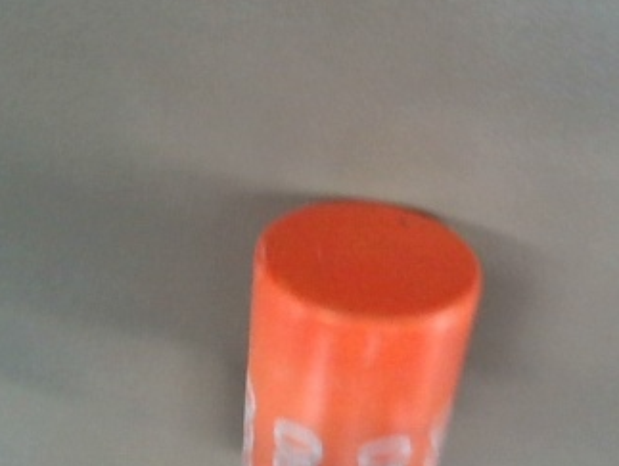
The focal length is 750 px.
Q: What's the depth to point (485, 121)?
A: About 15.7 cm.
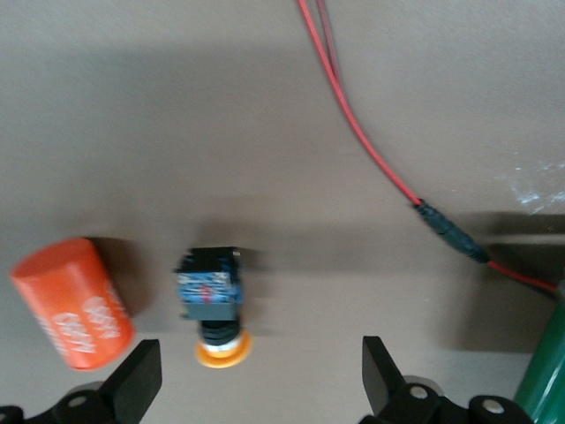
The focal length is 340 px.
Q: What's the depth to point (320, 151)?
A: About 19.3 cm.
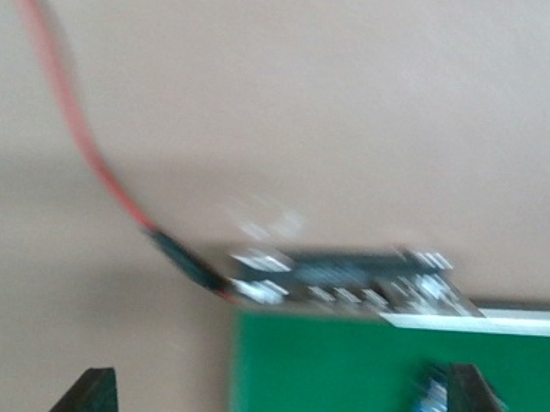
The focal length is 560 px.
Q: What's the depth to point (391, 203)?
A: About 35.7 cm.
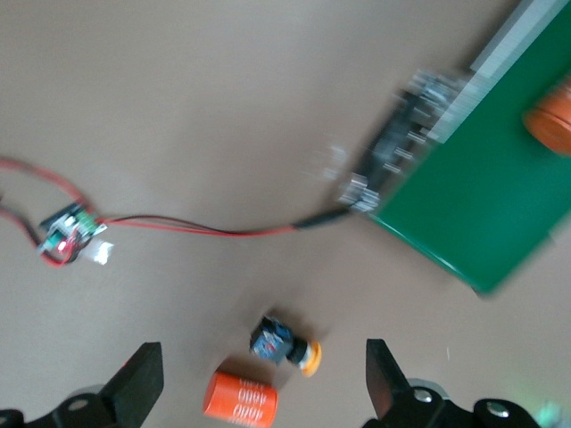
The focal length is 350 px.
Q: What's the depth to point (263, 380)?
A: About 44.0 cm.
